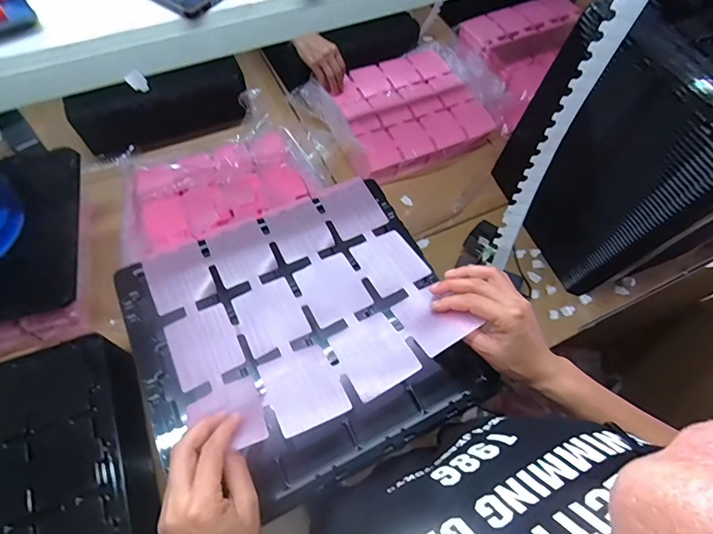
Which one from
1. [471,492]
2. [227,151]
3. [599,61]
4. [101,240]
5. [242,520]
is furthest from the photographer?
[227,151]

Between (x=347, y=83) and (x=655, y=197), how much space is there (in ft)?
2.181

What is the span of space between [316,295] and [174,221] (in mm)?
425

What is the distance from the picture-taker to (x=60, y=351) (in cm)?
61.6

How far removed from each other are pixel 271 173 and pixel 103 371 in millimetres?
463

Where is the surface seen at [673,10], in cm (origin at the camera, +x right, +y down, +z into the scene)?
(47.7, -38.6, 62.7)

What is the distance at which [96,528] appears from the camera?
52.5 centimetres

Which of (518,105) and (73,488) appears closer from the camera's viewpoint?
(73,488)

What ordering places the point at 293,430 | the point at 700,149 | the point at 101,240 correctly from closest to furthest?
the point at 293,430
the point at 700,149
the point at 101,240

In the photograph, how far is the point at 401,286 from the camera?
1.668 feet

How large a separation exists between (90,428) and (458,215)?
30.34 inches

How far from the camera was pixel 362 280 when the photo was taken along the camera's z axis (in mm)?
521

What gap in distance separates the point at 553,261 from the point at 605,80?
0.365 metres

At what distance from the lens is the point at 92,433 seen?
0.574m

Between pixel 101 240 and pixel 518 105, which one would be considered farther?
pixel 518 105

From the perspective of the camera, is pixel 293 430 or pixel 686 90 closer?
pixel 293 430

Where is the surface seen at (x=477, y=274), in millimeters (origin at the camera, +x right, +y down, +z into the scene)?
(136, 8, 468)

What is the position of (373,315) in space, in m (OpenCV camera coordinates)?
(0.020, 0.057, 0.490)

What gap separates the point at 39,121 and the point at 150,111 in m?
0.250

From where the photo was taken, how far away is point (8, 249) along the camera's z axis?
660 mm

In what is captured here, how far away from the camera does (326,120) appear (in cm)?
94.0

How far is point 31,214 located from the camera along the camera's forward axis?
2.310 feet

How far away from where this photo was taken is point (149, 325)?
0.493m
